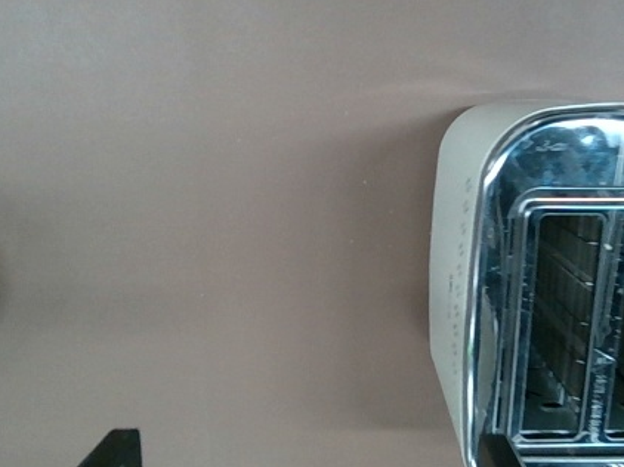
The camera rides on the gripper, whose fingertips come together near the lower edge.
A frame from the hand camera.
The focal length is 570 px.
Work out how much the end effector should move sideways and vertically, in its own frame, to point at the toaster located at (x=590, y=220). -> Right by 14.8 centimetres and up by 5.0 centimetres.
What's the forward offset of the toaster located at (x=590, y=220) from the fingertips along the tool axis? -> Roughly 16.7 centimetres.
